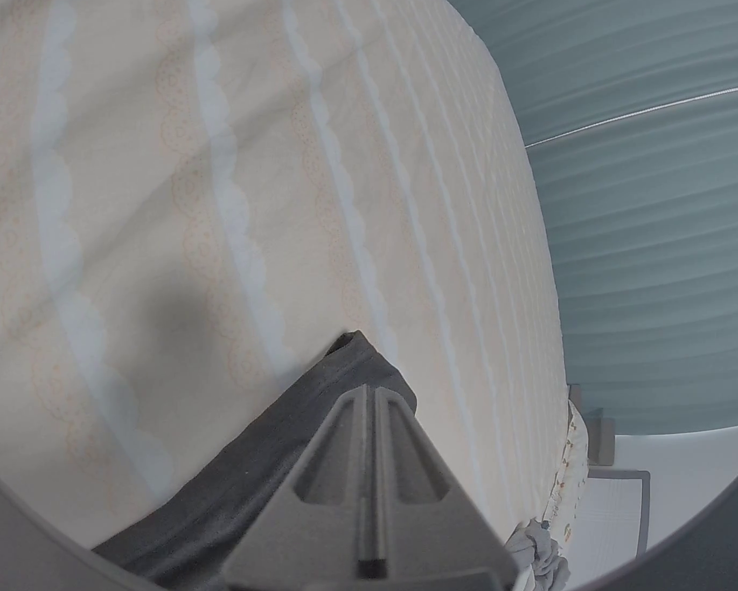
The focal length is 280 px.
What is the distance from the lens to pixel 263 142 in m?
0.134

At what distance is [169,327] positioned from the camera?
103 mm

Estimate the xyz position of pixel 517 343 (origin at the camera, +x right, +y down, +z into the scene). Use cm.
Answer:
(26.7, 9.3, 47.5)

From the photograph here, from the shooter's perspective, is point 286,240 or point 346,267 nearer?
point 286,240

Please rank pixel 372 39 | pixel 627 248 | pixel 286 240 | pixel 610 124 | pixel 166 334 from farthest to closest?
pixel 627 248 → pixel 610 124 → pixel 372 39 → pixel 286 240 → pixel 166 334

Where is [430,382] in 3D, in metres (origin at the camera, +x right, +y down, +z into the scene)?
(0.053, 0.077, 0.245)

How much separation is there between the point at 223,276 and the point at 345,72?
0.621ft

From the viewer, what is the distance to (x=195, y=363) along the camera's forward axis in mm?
110

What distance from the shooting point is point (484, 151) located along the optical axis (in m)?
0.442

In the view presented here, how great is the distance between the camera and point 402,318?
0.723 ft

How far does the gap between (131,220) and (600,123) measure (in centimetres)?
151.9

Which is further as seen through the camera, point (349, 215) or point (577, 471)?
point (577, 471)

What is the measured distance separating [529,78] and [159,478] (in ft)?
5.264

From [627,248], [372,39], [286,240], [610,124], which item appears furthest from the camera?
[627,248]

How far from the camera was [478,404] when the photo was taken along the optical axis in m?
0.324

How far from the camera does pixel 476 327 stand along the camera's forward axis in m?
0.329

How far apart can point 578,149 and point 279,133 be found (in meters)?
1.401

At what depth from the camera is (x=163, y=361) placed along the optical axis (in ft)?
0.329

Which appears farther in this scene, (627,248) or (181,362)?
(627,248)

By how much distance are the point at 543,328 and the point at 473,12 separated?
1.543m

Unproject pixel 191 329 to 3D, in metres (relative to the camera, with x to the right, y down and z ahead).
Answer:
(-0.076, 0.016, 0.110)

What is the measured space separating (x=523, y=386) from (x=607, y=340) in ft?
3.859

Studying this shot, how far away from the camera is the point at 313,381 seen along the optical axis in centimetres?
15.1
